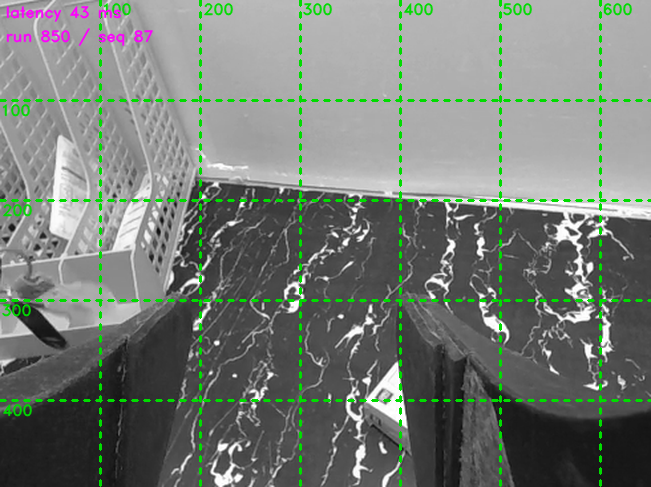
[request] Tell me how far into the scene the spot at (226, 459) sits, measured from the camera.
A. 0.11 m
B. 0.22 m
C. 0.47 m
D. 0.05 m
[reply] C
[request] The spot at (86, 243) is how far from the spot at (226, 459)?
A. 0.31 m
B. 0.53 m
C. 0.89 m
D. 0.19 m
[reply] A
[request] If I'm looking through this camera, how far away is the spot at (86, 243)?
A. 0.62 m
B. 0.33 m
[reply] A
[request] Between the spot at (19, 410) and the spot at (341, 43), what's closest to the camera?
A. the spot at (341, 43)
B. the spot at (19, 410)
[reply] B
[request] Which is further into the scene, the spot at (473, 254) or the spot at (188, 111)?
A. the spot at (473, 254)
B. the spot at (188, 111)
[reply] B
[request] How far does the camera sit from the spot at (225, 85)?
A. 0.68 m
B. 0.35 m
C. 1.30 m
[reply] A
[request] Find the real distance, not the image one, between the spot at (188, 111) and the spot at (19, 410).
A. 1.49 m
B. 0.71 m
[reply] B
